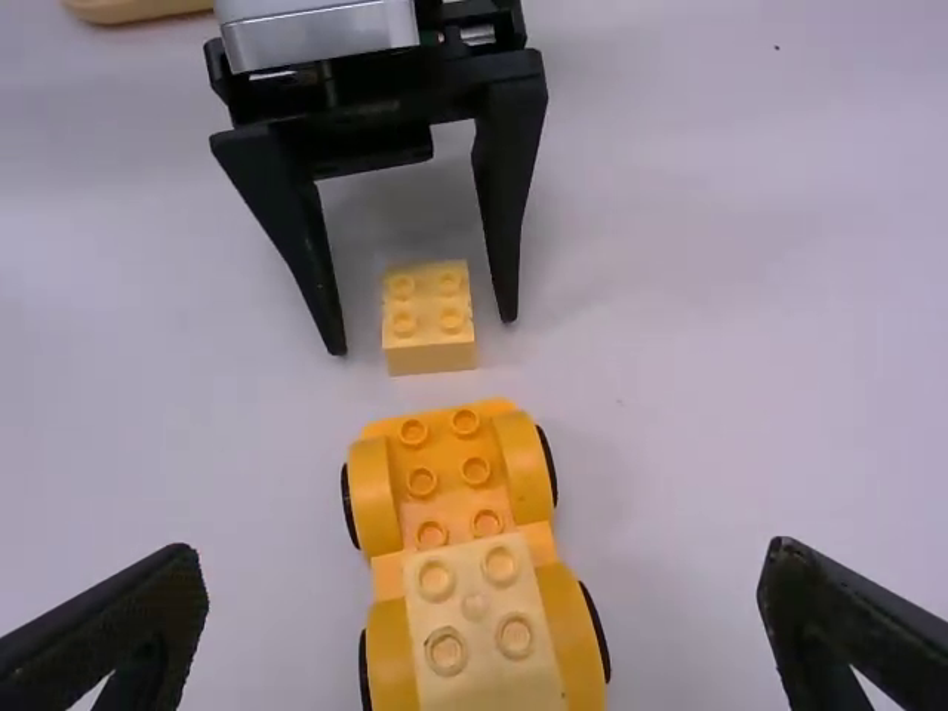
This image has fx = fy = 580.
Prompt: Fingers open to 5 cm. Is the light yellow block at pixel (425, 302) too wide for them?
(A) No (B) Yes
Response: A

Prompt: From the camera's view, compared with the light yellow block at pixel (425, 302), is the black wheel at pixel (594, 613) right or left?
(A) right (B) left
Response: A

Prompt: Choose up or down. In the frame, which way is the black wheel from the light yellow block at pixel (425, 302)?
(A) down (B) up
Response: A

